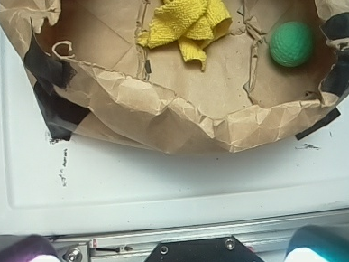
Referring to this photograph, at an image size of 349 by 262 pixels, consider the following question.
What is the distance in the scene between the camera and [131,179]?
283mm

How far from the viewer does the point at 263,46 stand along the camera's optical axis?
0.986ft

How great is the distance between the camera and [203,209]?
0.920 feet

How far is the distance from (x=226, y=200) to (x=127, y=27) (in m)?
0.197

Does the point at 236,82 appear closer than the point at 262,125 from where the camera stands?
No

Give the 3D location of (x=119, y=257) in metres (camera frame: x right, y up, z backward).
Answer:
(-0.052, -0.121, -0.276)

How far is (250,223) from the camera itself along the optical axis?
28.0 cm

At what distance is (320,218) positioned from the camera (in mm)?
283

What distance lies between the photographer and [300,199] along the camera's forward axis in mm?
284

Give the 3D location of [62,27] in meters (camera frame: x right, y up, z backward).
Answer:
(-0.113, 0.105, -0.300)

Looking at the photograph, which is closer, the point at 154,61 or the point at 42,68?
the point at 42,68

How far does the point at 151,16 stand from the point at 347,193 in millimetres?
261

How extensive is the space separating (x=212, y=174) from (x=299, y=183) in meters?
0.085

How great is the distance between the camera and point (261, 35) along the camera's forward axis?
0.302m

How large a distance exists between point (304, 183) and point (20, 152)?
27.9 cm

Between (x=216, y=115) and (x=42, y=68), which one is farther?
(x=216, y=115)

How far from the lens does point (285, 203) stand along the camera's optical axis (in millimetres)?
283
